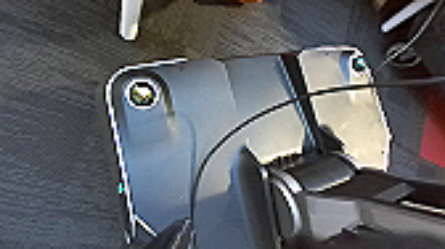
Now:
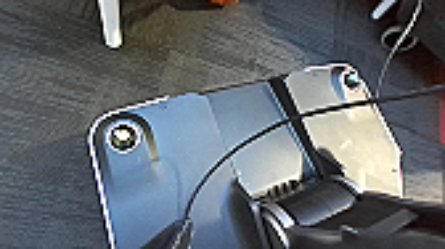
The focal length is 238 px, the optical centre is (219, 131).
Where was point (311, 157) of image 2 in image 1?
[313, 133]
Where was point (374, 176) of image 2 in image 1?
[365, 155]
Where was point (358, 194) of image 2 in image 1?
[357, 169]
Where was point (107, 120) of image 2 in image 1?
[123, 75]
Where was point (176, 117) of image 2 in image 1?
[193, 80]
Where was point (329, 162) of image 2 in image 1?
[330, 139]
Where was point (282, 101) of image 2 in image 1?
[292, 78]
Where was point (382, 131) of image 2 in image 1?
[378, 115]
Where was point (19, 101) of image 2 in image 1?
[17, 46]
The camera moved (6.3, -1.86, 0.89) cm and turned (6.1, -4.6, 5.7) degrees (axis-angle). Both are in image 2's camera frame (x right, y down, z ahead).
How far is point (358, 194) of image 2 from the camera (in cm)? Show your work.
Same point in image 1: (357, 169)
Lens distortion: small
Without the rotation = (357, 169) rotated by (-6.1, 4.6, -5.7) degrees = (392, 182)
Shift in x = 392 - 358 = 34 px
Pixels from centre = 392 - 219 = 173 px
Depth = (focal length * move right - pixels from centre * move ahead) / shift = (238 * 6.3 - 173 * 0.89) / 34 = (1499.4 - 153.97) / 34 = 1345.43 / 34 = 39.6 cm
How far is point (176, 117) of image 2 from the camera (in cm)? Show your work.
Same point in image 1: (193, 80)
Lens distortion: small
Without the rotation = (193, 80) rotated by (-6.1, 4.6, -5.7) degrees = (209, 108)
Shift in x = 209 - 176 = 33 px
Pixels from centre = 209 - 219 = -10 px
Depth = (focal length * move right - pixels from centre * move ahead) / shift = (238 * 6.3 - (-10) * 0.89) / 33 = (1499.4 - (-8.9)) / 33 = 1508.3 / 33 = 45.7 cm
